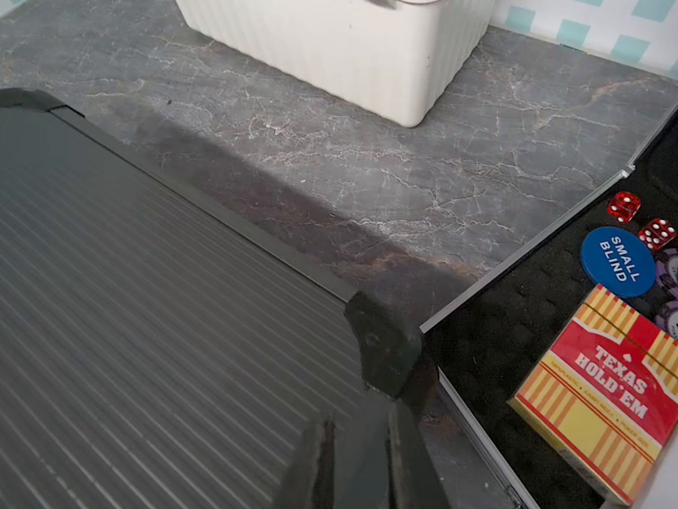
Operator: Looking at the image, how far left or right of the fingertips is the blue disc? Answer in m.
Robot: 0.182 right
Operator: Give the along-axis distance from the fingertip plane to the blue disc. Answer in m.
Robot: 0.171
